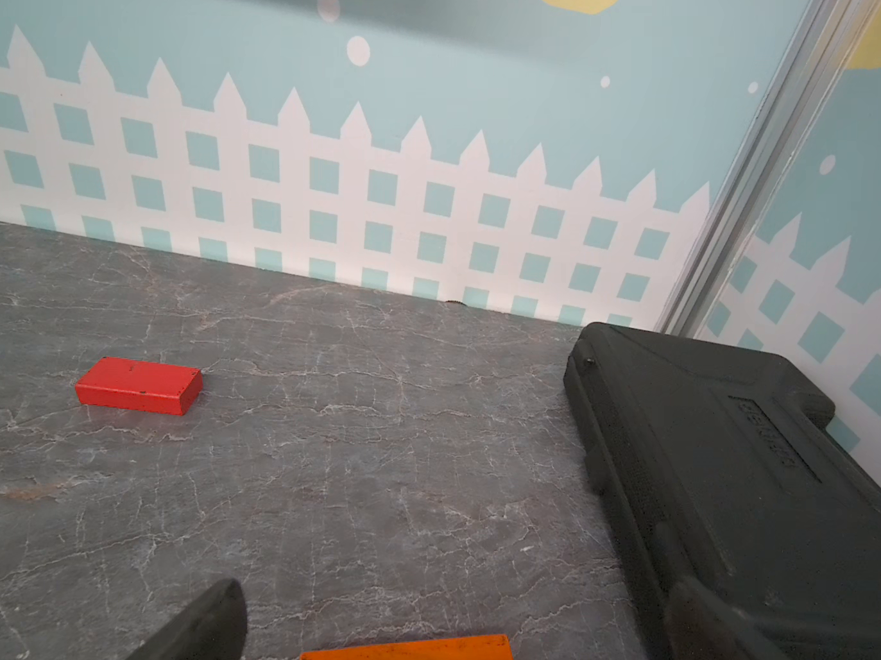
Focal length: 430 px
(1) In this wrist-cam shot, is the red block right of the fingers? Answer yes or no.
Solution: no
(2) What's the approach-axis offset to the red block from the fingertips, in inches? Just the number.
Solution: 7
